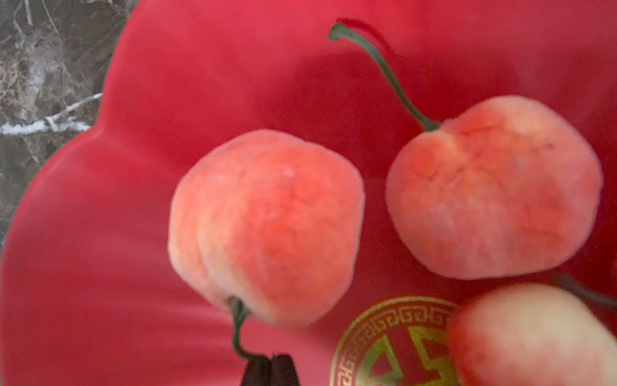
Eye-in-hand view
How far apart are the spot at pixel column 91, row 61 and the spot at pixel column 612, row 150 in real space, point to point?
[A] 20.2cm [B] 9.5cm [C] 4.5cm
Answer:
A
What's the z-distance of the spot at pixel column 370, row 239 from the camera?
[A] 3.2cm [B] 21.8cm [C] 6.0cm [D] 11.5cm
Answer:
D
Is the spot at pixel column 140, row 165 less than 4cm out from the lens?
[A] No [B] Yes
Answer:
A
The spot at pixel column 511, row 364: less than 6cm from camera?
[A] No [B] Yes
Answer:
A
